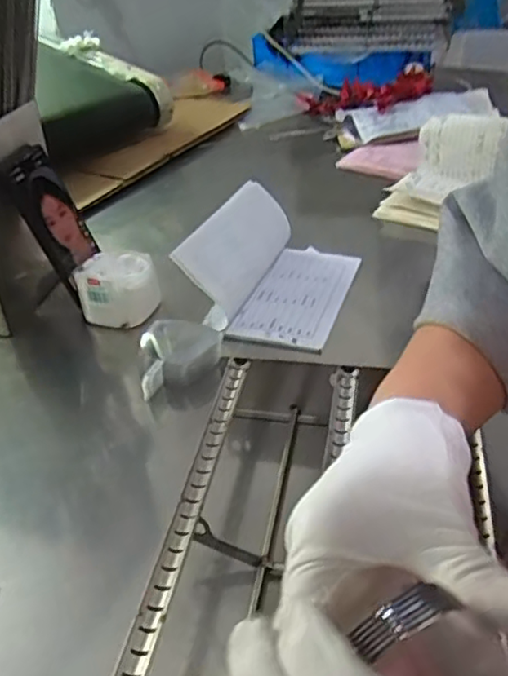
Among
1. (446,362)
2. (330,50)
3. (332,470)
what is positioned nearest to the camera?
(332,470)

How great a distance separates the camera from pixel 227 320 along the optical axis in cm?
65.2

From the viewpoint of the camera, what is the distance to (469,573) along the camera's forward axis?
0.727 ft

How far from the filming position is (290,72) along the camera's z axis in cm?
138.9

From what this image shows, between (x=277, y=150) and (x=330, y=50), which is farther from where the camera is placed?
(x=330, y=50)

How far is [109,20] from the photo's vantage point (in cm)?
146.0

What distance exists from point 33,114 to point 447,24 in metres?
1.02

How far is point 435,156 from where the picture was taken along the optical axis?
2.917 ft

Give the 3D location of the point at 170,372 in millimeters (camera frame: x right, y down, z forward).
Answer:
(-76, 31, 580)

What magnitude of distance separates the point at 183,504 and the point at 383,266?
1265 mm

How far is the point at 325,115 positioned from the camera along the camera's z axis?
3.943 ft

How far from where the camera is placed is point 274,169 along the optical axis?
42.43 inches

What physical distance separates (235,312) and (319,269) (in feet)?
0.42

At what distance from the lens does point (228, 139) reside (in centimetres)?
113.9

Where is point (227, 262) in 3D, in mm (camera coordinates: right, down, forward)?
(-27, -76, 642)

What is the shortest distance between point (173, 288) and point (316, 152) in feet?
1.49

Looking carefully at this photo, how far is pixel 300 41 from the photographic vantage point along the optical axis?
1303mm

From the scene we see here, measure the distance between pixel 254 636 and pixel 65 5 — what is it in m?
1.42

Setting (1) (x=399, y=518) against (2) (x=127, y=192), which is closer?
(1) (x=399, y=518)

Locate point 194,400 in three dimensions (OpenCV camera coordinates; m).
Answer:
(-0.055, 0.058, 0.594)

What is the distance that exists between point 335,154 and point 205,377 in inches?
25.12

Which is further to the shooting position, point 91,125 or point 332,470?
point 91,125

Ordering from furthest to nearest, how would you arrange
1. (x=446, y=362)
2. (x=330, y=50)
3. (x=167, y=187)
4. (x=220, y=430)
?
(x=330, y=50) → (x=167, y=187) → (x=220, y=430) → (x=446, y=362)
